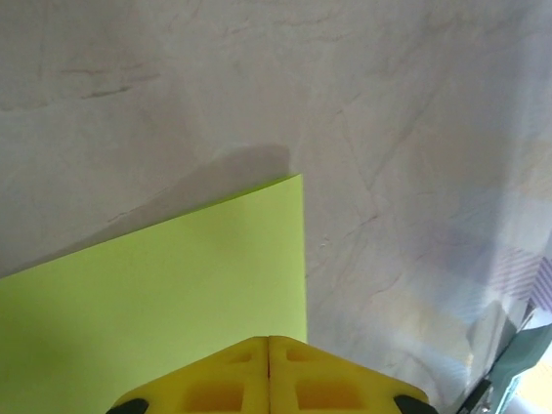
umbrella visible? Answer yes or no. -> No.
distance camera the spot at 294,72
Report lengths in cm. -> 11.4 cm.
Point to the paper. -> 153,289
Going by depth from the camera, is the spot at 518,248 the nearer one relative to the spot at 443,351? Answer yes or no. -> No.
